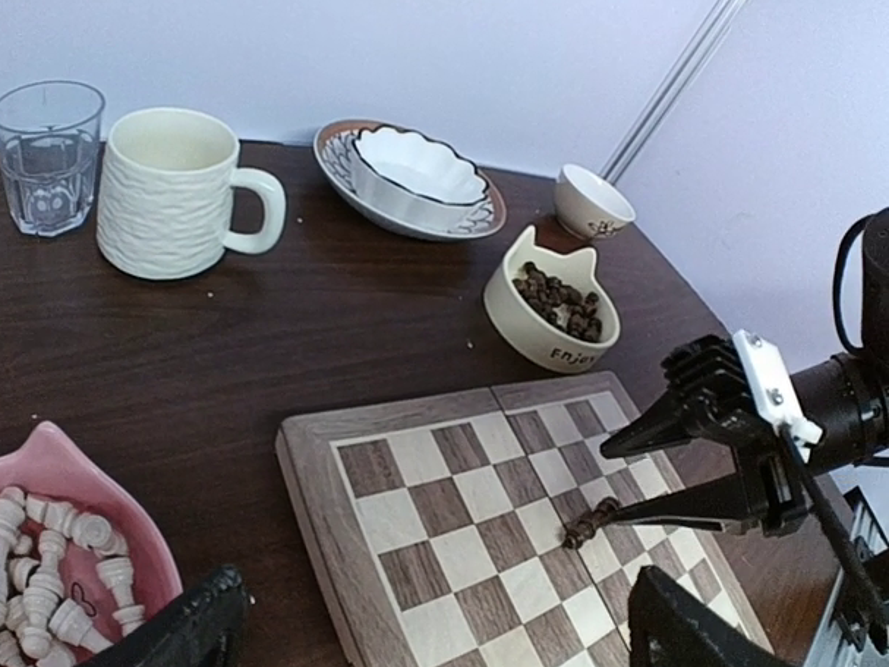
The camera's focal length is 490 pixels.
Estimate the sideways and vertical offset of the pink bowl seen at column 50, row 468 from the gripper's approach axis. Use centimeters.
Left 16.4cm and down 2.8cm
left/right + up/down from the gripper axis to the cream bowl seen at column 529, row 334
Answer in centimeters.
Right 7.4cm and down 7.1cm
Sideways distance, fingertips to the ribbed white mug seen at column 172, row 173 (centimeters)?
Left 15.4cm
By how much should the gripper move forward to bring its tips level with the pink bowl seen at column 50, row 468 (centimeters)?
6.1cm
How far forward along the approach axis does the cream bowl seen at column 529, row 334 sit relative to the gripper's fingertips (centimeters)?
30.4cm
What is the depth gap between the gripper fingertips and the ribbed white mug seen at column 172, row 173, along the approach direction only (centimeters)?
20.1cm
